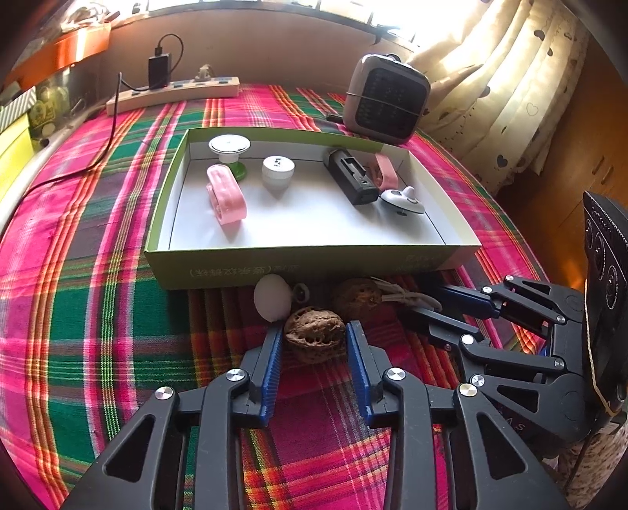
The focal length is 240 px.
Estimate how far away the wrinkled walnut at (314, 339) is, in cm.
11.6
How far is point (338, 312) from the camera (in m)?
0.130
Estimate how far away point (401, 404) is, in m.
0.063
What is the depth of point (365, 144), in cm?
23.0
